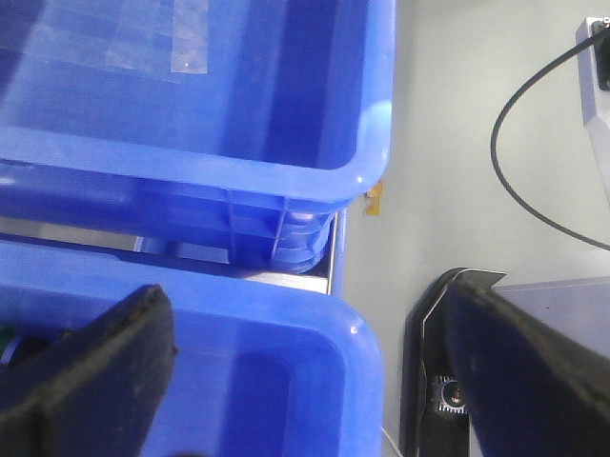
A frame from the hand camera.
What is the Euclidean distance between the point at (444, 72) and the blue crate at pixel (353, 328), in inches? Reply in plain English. A string stretched from the point at (444, 72) to the blue crate at pixel (353, 328) would measure 53.2 inches.
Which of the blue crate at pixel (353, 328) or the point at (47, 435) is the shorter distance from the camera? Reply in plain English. Comparing the blue crate at pixel (353, 328) and the point at (47, 435), the smaller distance from the camera belongs to the point at (47, 435).
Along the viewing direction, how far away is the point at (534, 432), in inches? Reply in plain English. The camera is separated from the point at (534, 432) by 3.1 inches.
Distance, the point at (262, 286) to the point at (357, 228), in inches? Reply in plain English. Straight-line distance, the point at (262, 286) to the point at (357, 228): 41.2 inches.
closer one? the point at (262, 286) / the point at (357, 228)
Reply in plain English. Checking the point at (262, 286) against the point at (357, 228), the one with less depth is the point at (262, 286).
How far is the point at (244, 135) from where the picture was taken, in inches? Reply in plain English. Relative to the camera, the point at (244, 135) sits at a depth of 16.1 inches.
